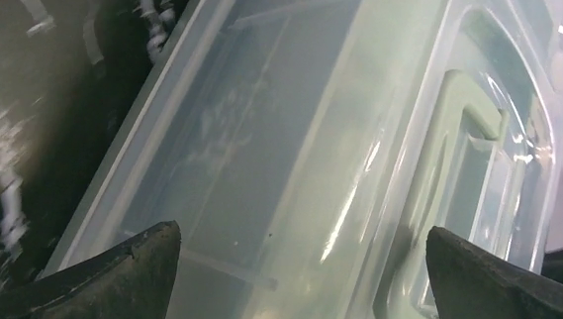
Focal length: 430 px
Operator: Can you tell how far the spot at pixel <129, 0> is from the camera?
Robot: 0.300 m
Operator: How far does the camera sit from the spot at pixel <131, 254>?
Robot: 0.113 m
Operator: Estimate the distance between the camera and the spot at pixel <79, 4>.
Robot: 0.280 m
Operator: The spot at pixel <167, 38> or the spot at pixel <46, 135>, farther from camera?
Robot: The spot at pixel <167, 38>
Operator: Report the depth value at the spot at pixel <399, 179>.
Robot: 0.150 m
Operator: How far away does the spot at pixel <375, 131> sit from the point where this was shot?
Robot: 0.148 m
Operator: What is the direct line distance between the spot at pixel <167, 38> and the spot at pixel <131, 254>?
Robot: 0.237 m
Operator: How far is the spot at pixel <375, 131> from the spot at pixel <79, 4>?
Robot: 0.224 m
